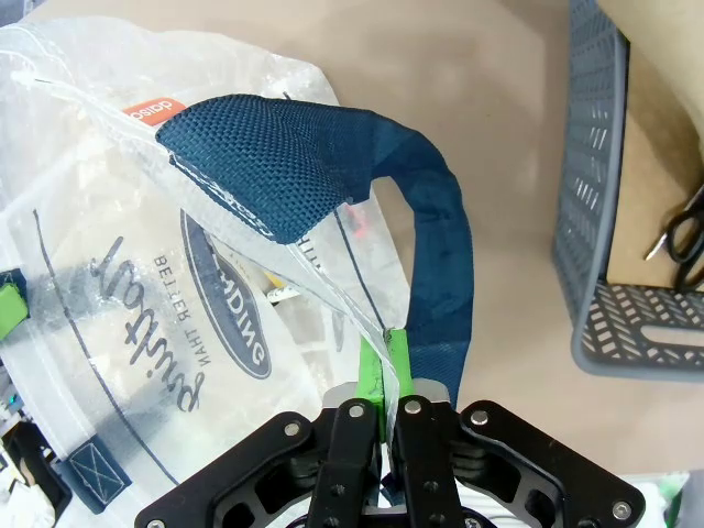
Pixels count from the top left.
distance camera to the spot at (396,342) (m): 0.14
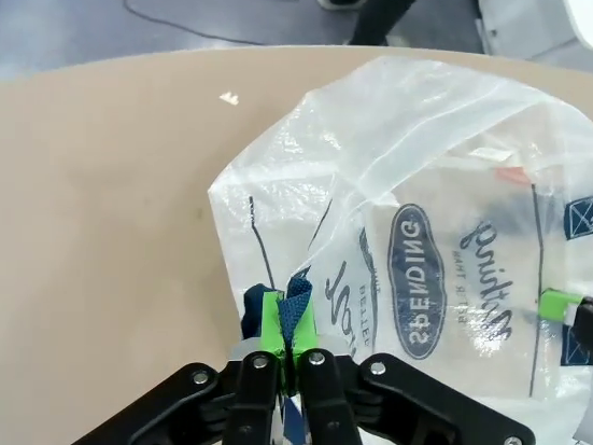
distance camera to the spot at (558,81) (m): 0.57
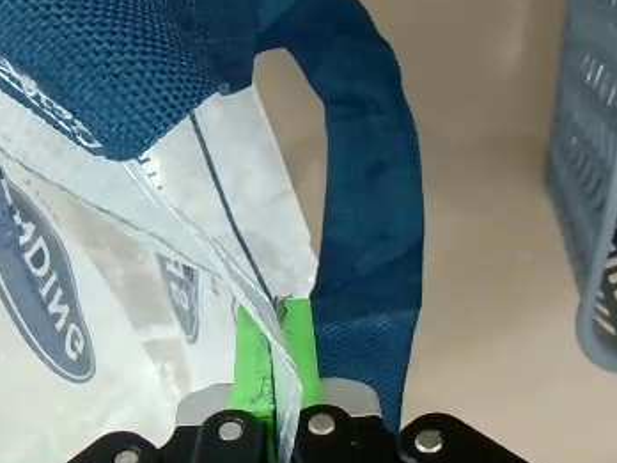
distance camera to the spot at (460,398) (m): 0.36
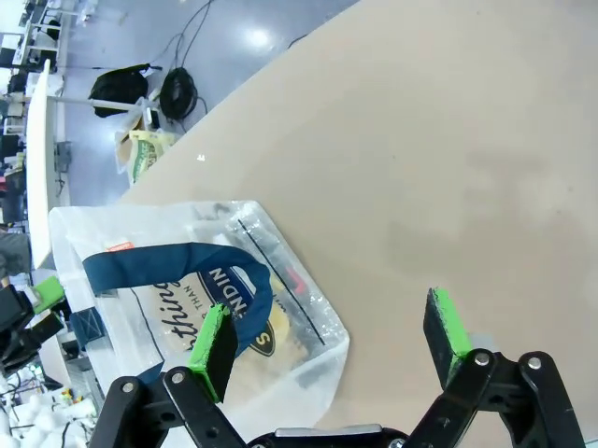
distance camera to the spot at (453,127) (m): 0.33
